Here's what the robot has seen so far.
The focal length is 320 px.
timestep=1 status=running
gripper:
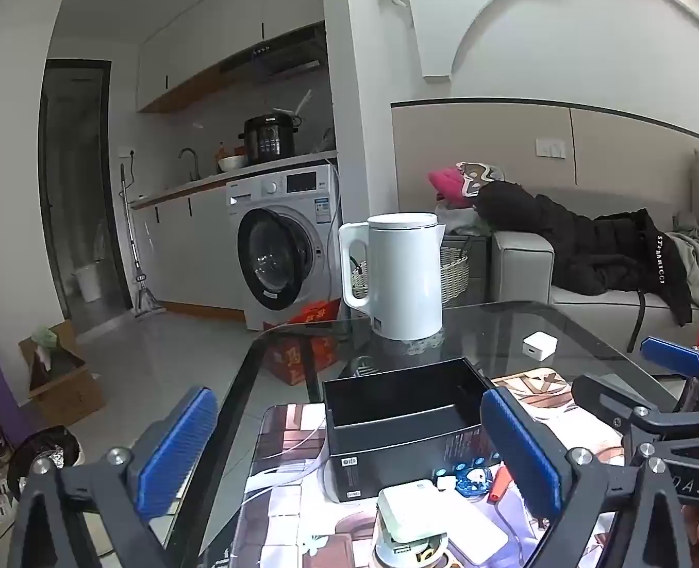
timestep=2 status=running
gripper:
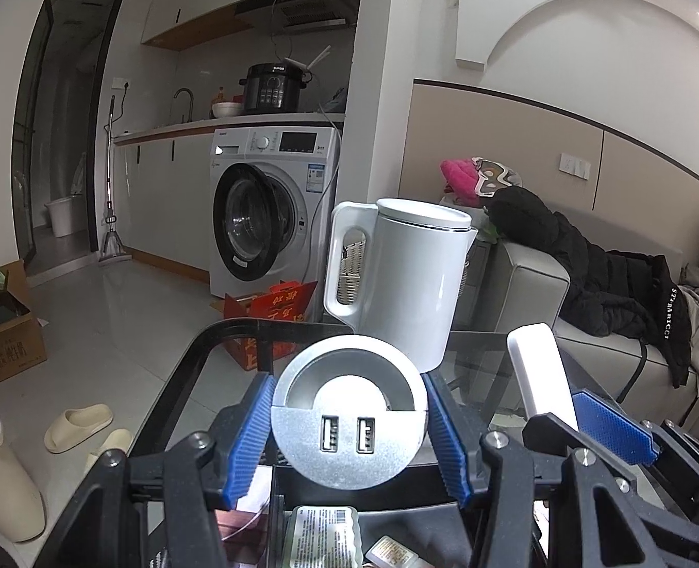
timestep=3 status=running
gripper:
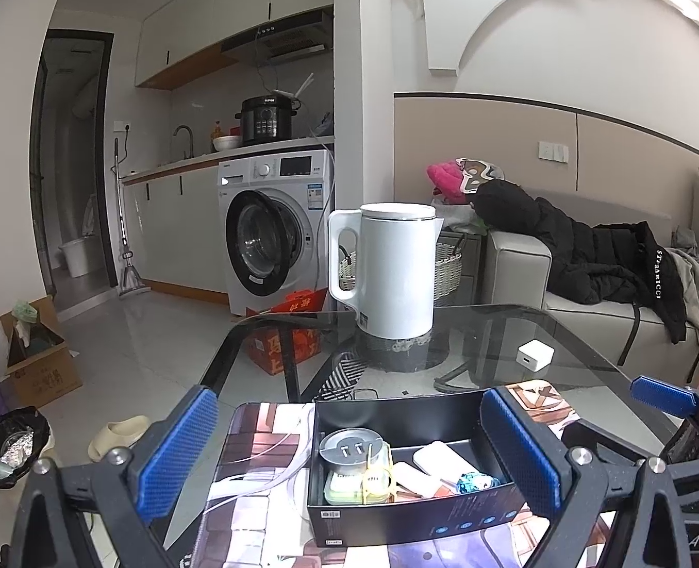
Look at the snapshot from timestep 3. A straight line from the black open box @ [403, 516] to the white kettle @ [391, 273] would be 38 centimeters long.
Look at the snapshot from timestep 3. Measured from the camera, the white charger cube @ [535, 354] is 43 centimeters away.
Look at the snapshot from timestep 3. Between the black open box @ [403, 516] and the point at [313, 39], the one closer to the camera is the black open box @ [403, 516].
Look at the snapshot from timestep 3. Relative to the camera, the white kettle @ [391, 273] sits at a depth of 51 centimeters.
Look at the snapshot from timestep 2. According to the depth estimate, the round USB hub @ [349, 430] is 10 centimeters from the camera.
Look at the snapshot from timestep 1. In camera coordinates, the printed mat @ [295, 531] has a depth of 22 centimeters.
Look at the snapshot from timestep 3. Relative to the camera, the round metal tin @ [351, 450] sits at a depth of 25 centimeters.
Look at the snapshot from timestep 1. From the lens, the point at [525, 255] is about 87 centimeters away.
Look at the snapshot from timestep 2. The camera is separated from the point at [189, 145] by 139 centimeters.
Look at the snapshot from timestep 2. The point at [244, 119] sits 119 centimeters from the camera.
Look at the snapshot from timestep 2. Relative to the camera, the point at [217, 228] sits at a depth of 130 centimeters.
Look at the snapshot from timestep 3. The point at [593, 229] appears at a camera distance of 105 centimeters.
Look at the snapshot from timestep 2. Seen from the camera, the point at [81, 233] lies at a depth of 212 centimeters.
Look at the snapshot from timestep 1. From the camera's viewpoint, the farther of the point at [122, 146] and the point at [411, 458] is the point at [122, 146].
